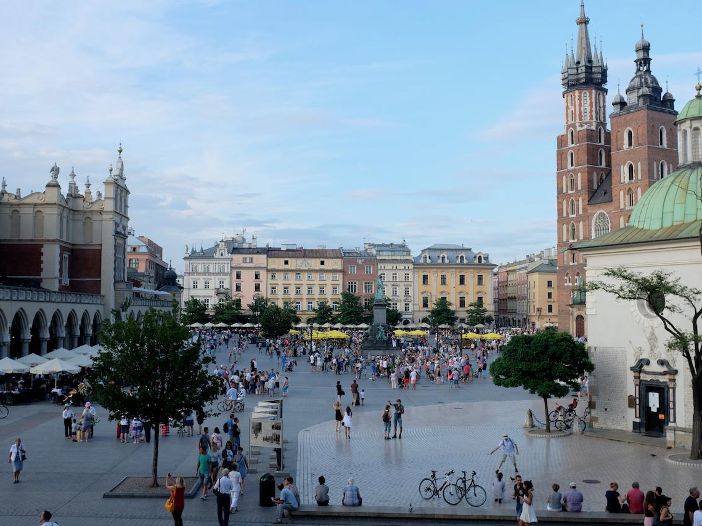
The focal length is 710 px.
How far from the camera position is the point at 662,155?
77.9 meters

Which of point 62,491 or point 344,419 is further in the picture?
point 344,419

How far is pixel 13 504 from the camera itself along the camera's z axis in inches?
589

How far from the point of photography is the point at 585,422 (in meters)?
26.6

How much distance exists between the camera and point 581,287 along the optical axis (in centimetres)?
2436

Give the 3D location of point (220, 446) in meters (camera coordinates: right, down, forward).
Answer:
(-3.28, 4.60, 17.90)

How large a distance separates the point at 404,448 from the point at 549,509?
299 inches

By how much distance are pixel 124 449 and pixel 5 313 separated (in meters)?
19.4

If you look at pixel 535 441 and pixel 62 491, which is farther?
pixel 535 441

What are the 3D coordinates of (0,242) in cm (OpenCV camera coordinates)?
(-2471, -141, 5042)

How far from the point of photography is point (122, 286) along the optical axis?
178 ft

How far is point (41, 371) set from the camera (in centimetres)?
2987

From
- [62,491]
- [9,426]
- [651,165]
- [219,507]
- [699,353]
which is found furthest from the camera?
[651,165]

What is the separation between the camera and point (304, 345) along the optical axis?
6547 cm

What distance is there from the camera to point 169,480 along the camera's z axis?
15.4 metres

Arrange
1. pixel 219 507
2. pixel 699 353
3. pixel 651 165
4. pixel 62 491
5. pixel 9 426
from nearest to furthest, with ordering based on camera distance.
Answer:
pixel 219 507 → pixel 62 491 → pixel 699 353 → pixel 9 426 → pixel 651 165

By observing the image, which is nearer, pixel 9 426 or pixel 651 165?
pixel 9 426

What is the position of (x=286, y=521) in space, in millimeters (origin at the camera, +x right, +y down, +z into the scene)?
(-1302, 5255, 14495)

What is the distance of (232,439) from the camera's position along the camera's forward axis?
63.2 feet

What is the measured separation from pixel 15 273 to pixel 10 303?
46.6 feet

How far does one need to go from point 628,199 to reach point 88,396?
6508 centimetres

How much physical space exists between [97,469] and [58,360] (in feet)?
46.3

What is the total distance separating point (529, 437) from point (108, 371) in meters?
14.1
